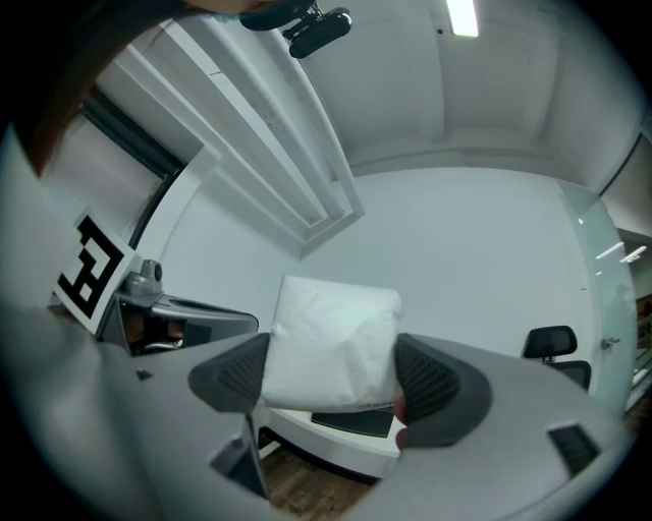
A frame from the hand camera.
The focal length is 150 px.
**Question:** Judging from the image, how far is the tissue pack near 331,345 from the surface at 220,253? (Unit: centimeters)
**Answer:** 89.4cm.

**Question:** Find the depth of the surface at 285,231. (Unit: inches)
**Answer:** 47.4in.

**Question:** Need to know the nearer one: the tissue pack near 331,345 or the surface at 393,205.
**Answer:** The tissue pack near 331,345.

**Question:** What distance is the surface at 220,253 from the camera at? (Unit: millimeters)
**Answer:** 736mm.

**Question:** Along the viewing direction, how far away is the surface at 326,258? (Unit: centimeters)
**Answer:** 123.9cm.

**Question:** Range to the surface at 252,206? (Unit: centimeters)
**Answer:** 92.1cm.

